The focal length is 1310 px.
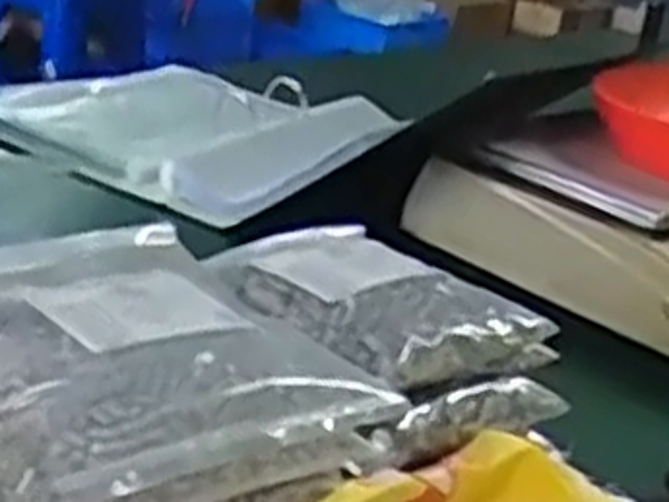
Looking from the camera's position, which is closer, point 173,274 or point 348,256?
point 173,274

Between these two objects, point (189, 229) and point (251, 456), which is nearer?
point (251, 456)

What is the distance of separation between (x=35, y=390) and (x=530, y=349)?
11.75 inches

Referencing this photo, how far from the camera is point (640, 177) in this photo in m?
1.014

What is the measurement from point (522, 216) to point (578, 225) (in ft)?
0.155

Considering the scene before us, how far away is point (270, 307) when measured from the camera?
721 millimetres

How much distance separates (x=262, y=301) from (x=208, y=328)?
0.092m

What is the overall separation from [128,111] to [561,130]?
46.6cm

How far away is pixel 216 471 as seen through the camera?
23.86 inches

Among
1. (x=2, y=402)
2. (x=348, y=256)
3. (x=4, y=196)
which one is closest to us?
(x=2, y=402)

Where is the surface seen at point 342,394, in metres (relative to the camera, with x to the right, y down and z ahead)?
(0.004, 0.070, 0.640)

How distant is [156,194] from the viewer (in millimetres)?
1144

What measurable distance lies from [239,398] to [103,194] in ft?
1.909

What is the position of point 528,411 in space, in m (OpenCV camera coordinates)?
(0.109, 0.091, 0.758)

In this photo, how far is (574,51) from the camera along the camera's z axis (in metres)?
2.048

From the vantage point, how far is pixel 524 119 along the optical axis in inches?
39.98

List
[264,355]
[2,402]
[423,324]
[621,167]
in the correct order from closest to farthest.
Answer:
[2,402] < [264,355] < [423,324] < [621,167]

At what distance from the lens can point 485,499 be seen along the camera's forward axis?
0.672 metres

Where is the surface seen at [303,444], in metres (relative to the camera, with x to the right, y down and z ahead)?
(-0.015, 0.092, 0.624)

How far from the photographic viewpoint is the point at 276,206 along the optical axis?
1.081 m

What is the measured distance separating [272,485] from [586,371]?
1.374ft

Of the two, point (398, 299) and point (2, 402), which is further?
point (398, 299)

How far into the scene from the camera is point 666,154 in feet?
3.299
